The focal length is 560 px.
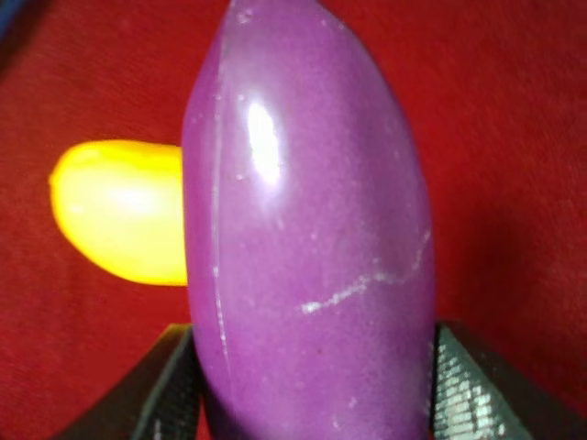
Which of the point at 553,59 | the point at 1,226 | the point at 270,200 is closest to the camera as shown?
the point at 270,200

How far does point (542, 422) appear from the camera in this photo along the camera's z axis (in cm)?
9.1

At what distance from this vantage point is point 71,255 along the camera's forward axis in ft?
0.939

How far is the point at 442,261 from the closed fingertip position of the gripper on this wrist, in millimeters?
161

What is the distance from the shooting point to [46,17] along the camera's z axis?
0.268 metres

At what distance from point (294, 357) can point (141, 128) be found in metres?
0.201

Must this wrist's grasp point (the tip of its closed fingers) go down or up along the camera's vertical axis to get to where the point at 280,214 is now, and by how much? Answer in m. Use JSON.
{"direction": "up", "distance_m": 0.031}

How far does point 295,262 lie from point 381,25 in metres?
0.189

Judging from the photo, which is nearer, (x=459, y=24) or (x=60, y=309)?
(x=459, y=24)

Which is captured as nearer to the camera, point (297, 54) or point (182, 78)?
point (297, 54)

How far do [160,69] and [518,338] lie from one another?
0.213 metres

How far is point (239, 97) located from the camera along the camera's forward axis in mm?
93

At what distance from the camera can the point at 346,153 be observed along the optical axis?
0.304 ft

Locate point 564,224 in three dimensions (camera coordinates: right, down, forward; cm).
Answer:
(12.2, 0.2, 25.7)

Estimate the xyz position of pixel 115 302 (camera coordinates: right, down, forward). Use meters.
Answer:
(-0.092, 0.042, 0.287)

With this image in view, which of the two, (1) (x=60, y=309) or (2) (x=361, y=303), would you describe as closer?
(2) (x=361, y=303)

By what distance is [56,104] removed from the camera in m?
0.274

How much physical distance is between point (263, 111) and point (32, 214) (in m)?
0.232

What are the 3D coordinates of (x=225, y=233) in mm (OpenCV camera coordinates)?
(-12, 2, 96)

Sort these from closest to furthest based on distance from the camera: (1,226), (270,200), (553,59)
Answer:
(270,200) < (553,59) < (1,226)

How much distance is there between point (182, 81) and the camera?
0.265m

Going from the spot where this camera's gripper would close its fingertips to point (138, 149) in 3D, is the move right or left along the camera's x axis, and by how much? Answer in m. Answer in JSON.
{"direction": "left", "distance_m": 0.067}

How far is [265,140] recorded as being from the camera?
92 millimetres

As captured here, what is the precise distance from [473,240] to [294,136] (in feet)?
0.630

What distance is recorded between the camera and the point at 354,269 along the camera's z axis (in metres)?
0.095

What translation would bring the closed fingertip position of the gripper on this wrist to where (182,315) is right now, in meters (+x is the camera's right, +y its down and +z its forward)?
(-0.060, 0.018, 0.164)

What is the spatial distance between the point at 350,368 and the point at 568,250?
0.197m
